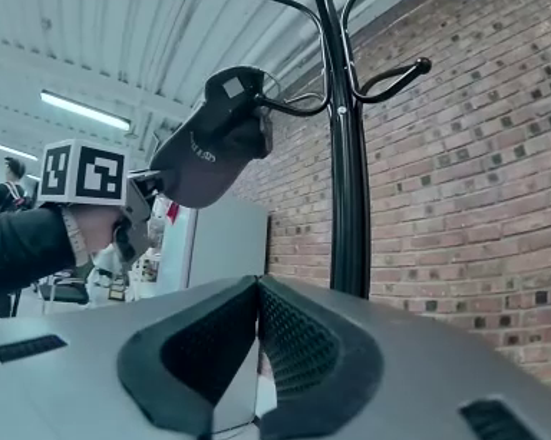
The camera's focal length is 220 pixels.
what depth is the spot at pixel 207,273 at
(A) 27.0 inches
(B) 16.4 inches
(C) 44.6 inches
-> (C)
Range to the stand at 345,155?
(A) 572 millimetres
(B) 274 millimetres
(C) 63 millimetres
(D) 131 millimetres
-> (B)
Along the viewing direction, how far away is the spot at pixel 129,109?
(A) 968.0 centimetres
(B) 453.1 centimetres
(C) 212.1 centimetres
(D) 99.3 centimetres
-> (C)
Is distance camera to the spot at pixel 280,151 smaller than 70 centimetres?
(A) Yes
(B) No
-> (B)
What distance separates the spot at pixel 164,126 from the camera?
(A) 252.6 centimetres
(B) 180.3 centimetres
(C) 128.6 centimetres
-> (A)
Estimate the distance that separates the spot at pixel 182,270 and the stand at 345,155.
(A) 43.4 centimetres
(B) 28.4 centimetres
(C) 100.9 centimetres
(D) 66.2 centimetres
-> (C)
